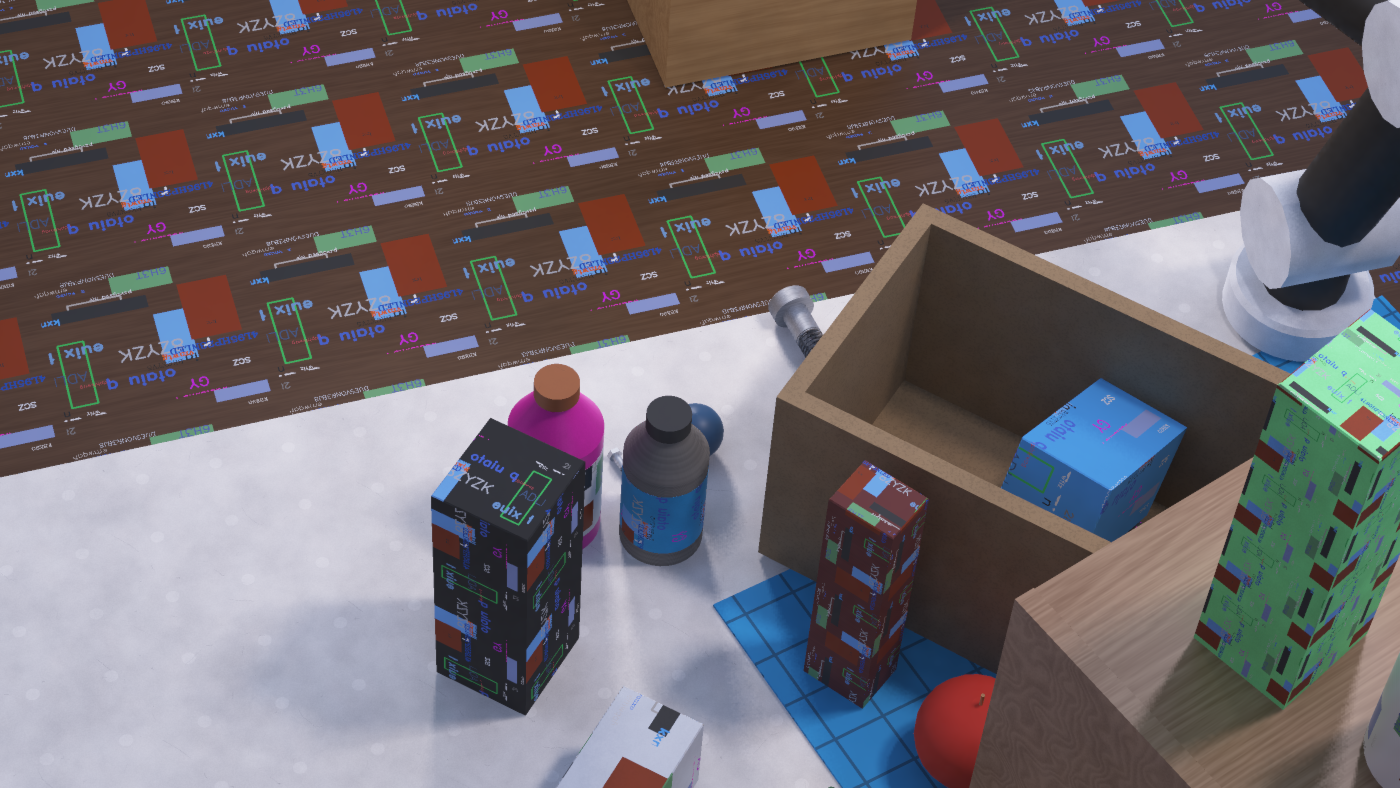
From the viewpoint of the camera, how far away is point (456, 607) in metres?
1.829

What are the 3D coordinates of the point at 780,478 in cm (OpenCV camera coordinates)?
(5.3, 5.6, 190.0)

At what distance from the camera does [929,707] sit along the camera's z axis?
1.834 m

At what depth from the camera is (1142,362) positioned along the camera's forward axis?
1.924m

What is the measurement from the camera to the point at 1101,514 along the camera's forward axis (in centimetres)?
184.4

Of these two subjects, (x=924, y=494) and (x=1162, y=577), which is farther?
(x=924, y=494)

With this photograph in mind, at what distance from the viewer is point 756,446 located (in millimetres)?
2033

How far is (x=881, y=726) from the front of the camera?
189.1cm

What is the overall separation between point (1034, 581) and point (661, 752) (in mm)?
260

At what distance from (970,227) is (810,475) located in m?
0.207

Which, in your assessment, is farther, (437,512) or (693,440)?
(693,440)

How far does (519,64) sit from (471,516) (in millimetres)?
1460

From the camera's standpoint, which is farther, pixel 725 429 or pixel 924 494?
pixel 725 429

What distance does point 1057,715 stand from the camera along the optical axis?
1.556 metres

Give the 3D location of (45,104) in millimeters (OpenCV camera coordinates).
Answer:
(-694, -307, 3062)

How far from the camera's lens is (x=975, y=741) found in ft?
5.945

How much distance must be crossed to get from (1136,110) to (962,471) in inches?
55.64
